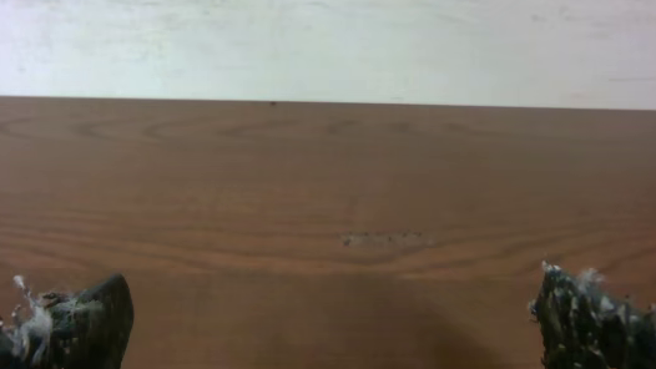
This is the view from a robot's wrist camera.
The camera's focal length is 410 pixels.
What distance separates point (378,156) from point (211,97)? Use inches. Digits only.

11

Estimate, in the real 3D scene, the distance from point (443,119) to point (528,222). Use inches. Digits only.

9

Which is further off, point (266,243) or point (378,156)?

point (378,156)

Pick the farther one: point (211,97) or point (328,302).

point (211,97)

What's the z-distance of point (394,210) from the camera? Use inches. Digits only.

16

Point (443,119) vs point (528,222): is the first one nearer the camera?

No.

